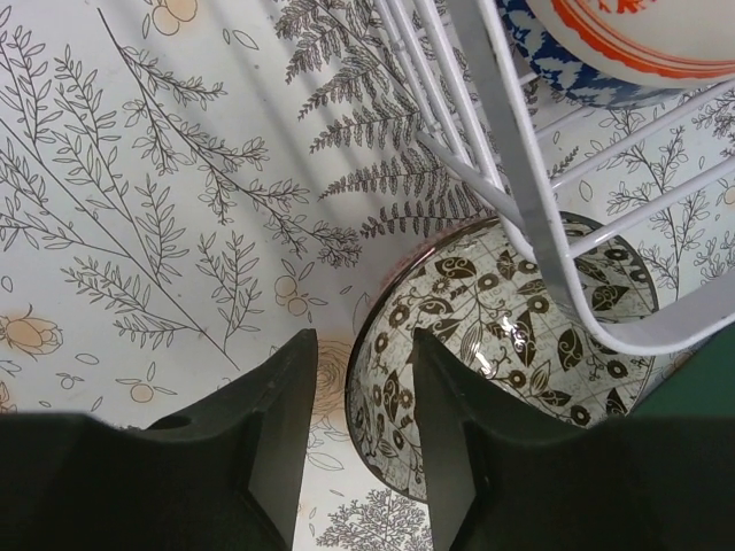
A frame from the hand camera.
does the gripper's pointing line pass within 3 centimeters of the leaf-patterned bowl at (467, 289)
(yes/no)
No.

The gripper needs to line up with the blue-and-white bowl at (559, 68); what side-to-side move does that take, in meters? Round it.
Right: 0.06 meters.

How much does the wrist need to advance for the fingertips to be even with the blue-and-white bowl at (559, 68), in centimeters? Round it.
Approx. 6 centimeters.

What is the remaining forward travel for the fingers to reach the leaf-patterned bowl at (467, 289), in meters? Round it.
Approx. 0.04 meters.

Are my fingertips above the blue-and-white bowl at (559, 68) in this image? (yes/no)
No.

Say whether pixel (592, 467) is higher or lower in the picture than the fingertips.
Lower.

